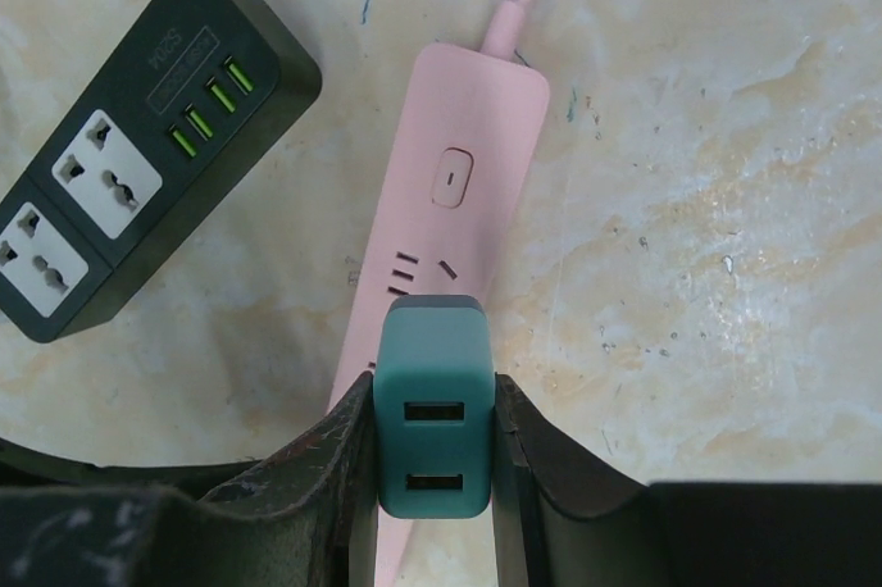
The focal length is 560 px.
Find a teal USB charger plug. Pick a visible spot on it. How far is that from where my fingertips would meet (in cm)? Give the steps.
Where the fingertips would meet: at (443, 383), depth ~ 14.9 cm
Teal USB charger plug: at (433, 404), depth ~ 11.7 cm
Forward = object depth - fingertip depth = 11.7 - 14.9 = -3.2 cm
Right of the fingertips ~ -0.1 cm
Down from the fingertips ~ 0.0 cm
Straight-line distance = sqrt(forward**2 + right**2 + down**2) = sqrt((-3.2)**2 + (-0.1)**2 + 0.0**2) = 3.2 cm
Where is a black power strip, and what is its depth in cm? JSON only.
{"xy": [132, 174], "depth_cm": 19.5}
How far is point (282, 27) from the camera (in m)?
0.20
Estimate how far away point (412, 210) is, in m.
0.19
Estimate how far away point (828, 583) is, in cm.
3.0
